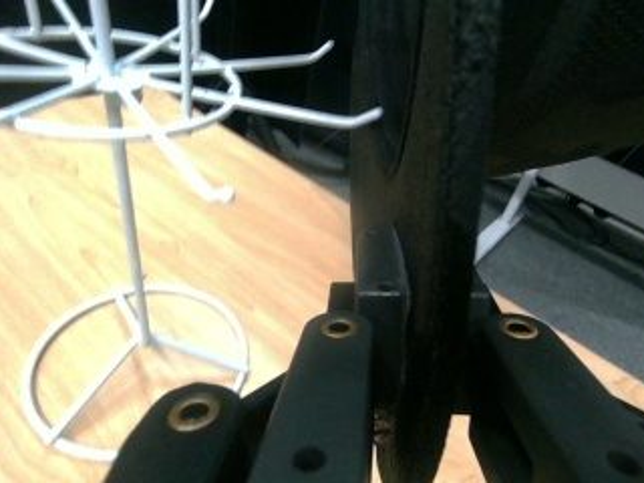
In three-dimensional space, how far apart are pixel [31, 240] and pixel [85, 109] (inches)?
9.9

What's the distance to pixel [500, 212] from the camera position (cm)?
174.6

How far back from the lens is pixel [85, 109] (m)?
0.566

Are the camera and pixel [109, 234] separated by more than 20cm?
Yes.

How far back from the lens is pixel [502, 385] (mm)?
64

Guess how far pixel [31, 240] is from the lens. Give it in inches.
15.0

